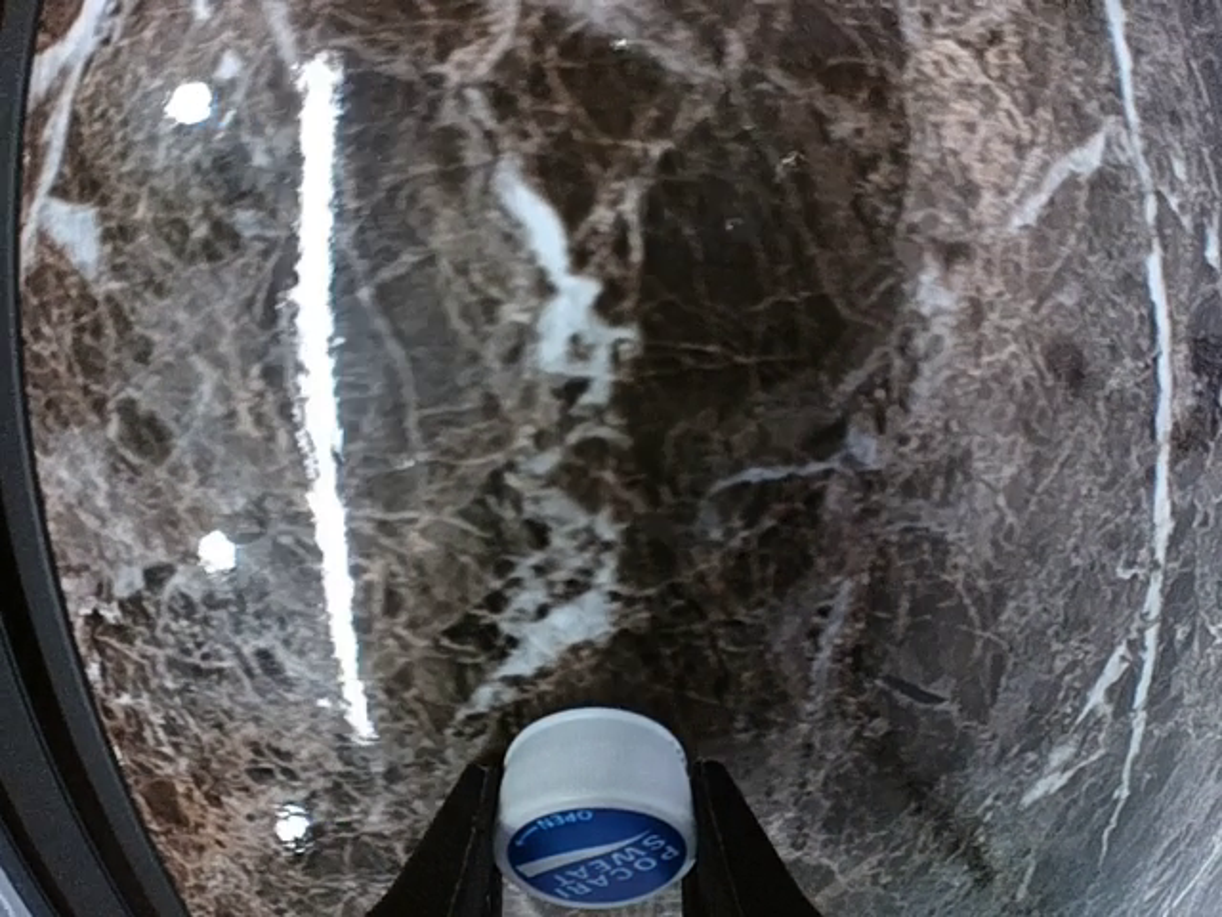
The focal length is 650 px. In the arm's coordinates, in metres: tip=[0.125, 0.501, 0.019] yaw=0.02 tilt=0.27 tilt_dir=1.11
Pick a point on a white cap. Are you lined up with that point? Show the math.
White cap: at (596, 822)
Where the gripper would land: (595, 791)
Gap right in the image ≈ -0.002 m
Gap up in the image ≈ 0.009 m (measured in the arm's xy plane; from this camera angle, the point appears below the landing spot)
Image right, in the arm's axes = (cos(yaw), sin(yaw)) = (cos(0.02), sin(0.02)) = (1.000, 0.020)
Image up, in the arm's axes = (-sin(yaw), cos(yaw)) = (-0.020, 1.000)
Move = gap right × image right + gap up × image up = -0.002 × (1.000, 0.020) + 0.009 × (-0.020, 1.000) = (-0.002, 0.009) m
New position = tip + move = (0.125, 0.501) + (-0.002, 0.009) = (0.123, 0.510) m
Distance to move = √((-0.002)² + 0.009²) = 0.009 m
Lined up (within 0.02 m)? 0.009 < 0.02, so yes
